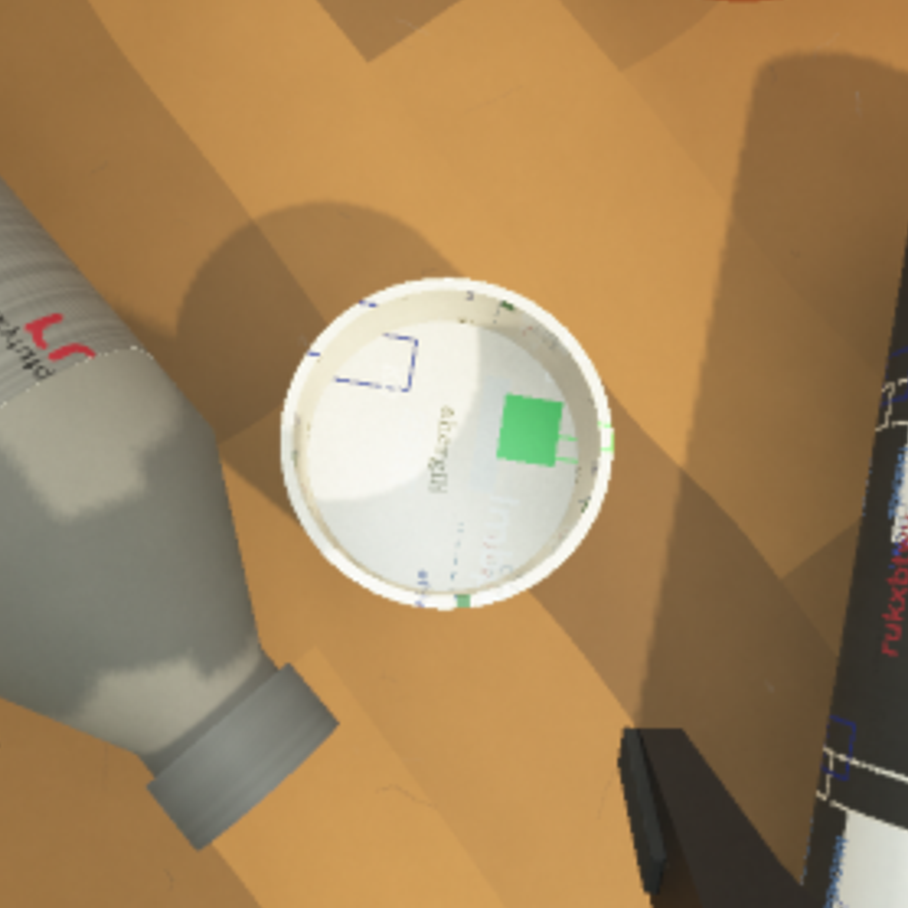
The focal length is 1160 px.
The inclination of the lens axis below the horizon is 85°.
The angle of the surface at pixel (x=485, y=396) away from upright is 90°.
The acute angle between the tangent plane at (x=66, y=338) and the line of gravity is 39°.
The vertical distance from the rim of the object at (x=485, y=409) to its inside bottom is 2.6 cm.
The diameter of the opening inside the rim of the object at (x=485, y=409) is 5.2 cm.
